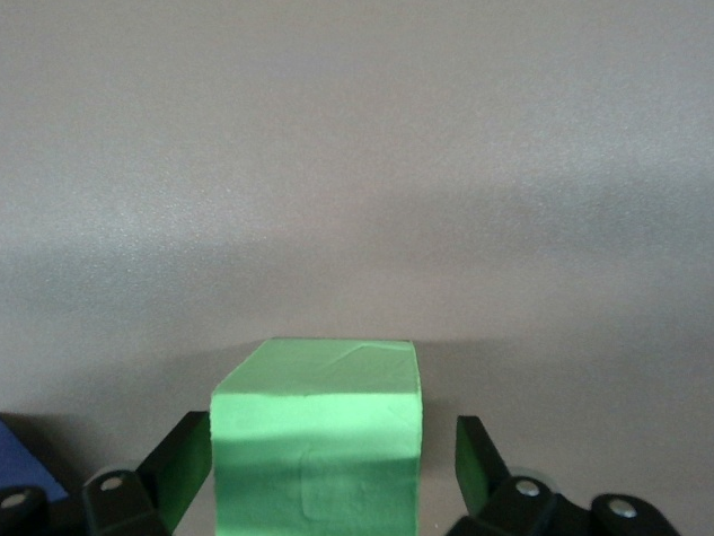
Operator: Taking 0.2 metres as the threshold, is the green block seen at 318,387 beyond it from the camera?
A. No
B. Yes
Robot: A. No
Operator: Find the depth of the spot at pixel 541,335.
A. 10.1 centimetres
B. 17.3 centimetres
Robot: B. 17.3 centimetres
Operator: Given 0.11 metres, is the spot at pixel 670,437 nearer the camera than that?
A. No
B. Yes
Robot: A. No
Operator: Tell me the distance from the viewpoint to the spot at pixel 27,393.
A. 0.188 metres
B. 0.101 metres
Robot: A. 0.188 metres
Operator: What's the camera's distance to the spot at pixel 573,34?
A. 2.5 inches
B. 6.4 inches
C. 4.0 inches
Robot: B. 6.4 inches
